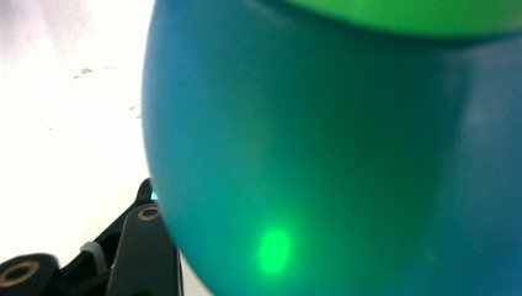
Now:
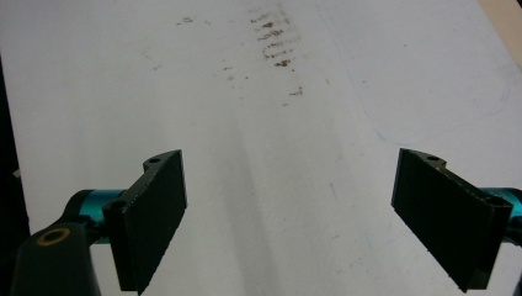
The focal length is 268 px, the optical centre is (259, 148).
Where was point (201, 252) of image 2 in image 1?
out of view
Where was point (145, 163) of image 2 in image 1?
on the gripper
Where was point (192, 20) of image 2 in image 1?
[91, 70]
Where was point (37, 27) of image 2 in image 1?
out of view
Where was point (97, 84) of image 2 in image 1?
out of view
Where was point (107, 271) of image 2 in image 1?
out of view
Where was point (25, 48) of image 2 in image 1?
out of view
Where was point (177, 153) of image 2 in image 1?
on the gripper
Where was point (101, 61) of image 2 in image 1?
out of view
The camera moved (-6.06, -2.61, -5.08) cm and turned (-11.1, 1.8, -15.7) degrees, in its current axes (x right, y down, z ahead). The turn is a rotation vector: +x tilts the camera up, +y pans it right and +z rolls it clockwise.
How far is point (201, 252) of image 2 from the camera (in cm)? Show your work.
Same point in image 1: out of view, so can't triangulate
Estimated depth ≈ 21.2 cm
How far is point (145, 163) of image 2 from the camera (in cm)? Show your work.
Same point in image 1: it moves with the camera, so can't triangulate
Estimated depth ≈ 9.0 cm
